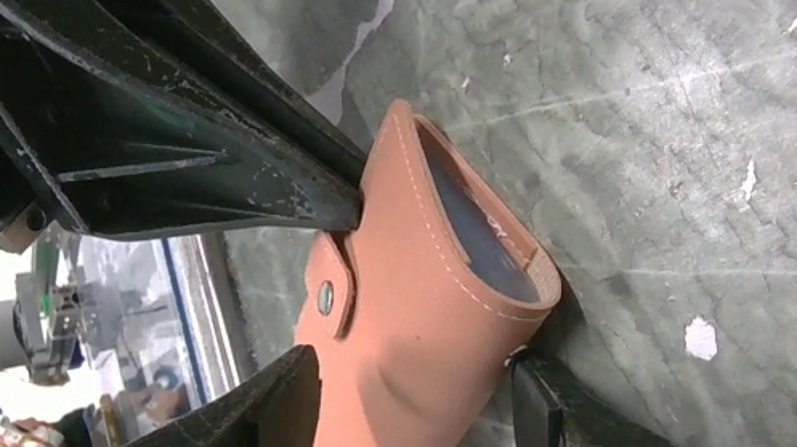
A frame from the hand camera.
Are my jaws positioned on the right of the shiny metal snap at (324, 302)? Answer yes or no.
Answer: yes
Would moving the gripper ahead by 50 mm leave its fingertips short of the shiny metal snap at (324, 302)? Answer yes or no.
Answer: no
